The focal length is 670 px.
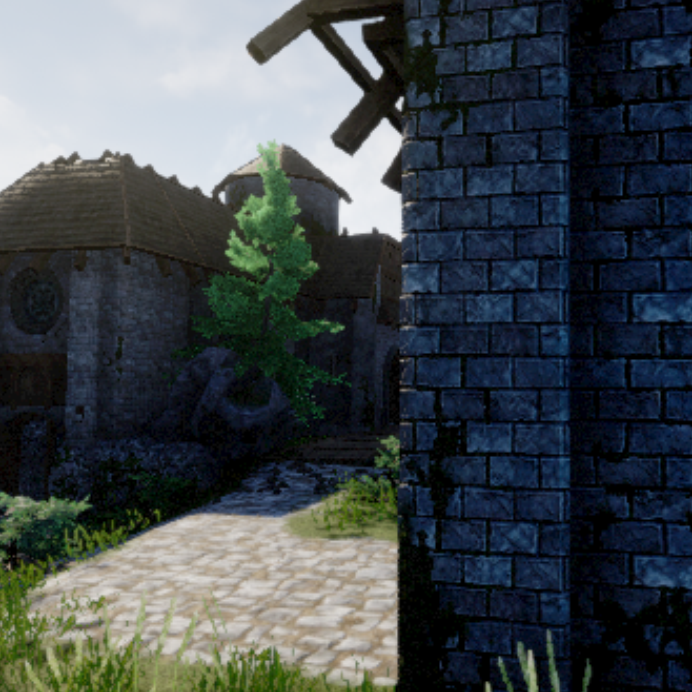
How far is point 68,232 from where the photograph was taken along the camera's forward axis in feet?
67.4

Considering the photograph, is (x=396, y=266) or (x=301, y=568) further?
(x=396, y=266)

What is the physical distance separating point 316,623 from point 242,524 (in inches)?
191

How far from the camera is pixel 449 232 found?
392 cm

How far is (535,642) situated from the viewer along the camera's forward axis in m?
3.61

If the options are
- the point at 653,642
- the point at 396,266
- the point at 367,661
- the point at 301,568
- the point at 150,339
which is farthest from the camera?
the point at 396,266

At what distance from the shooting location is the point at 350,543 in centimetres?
982

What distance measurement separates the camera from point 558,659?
11.7 ft

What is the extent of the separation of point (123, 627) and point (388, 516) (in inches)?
195

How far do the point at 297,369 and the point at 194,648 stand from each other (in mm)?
15000

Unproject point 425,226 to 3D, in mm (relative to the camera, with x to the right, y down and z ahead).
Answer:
(497, -713, 3974)

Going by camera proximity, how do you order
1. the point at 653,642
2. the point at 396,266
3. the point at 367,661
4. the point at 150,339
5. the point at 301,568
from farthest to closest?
the point at 396,266
the point at 150,339
the point at 301,568
the point at 367,661
the point at 653,642

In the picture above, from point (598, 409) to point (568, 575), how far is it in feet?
3.11

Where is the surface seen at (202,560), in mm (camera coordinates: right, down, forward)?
(-1765, 2781, 9152)

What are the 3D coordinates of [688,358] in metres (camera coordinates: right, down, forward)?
(1.95, 0.07, 3.55)

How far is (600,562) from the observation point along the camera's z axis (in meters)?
3.69

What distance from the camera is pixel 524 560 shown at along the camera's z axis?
366cm

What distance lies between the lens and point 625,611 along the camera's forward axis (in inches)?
143

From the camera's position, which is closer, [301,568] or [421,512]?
[421,512]

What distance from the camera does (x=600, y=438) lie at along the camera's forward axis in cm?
372

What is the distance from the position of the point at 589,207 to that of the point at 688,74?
37.0 inches

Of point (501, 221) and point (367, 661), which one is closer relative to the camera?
point (501, 221)

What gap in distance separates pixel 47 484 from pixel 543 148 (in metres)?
19.1
